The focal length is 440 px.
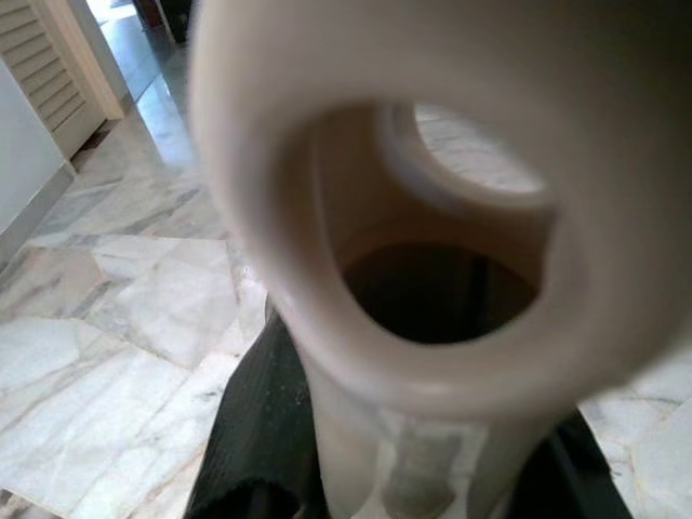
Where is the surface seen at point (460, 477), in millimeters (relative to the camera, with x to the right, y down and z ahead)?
(16, 32, 63)

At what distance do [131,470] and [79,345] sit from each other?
41.1 cm

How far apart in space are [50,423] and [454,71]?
3.723 feet

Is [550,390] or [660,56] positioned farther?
[660,56]

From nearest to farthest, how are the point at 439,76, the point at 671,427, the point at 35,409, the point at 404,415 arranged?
the point at 404,415 → the point at 439,76 → the point at 671,427 → the point at 35,409

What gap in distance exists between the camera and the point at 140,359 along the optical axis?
3.375ft

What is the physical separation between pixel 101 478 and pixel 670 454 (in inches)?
40.37

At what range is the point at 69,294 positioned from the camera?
4.091ft

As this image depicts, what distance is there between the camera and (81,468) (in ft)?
2.797

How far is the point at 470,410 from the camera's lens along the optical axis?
0.207 ft

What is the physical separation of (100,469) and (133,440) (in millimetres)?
72

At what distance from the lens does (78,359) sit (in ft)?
3.468

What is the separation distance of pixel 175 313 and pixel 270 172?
1124 mm

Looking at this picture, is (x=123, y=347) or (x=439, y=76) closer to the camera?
(x=439, y=76)

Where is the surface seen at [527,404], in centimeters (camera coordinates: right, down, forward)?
(2.7, 2.2, 6.6)

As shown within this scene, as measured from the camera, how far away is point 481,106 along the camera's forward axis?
0.376ft

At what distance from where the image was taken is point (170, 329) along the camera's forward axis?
1.089 metres

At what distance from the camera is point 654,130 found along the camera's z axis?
115 millimetres

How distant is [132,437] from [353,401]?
0.992m

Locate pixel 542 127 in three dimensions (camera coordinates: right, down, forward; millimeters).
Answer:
(51, -35, 114)

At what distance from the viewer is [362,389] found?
0.063 metres

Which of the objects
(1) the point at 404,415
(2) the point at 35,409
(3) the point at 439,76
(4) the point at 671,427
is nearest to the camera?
(1) the point at 404,415

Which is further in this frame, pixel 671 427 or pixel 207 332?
pixel 207 332
